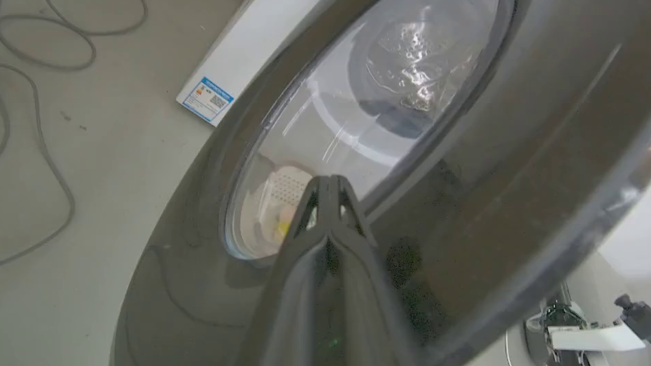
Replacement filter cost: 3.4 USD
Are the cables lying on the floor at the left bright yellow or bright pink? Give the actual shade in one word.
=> Dark
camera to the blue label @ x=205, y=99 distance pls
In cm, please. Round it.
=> Looks like 66cm.
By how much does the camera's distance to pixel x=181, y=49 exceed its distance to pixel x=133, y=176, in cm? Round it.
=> Pixel x=181, y=49 is 14cm farther back.
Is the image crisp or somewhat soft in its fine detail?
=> Somewhat soft
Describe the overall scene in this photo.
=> A dark gripper points toward a large, glossy, dark-rimmed oval opening with a pale interior, where a perforated white piece and something shiny and clear can be seen. A white object with a printed sticker sits beside it on a pale grey floor. Dark cables lie on the floor at the left, and some equipment is partly visible at the lower right.
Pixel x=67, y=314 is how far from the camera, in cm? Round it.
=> Close to 49cm.
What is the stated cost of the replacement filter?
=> 3.4 USD
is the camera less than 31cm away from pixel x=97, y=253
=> Nope
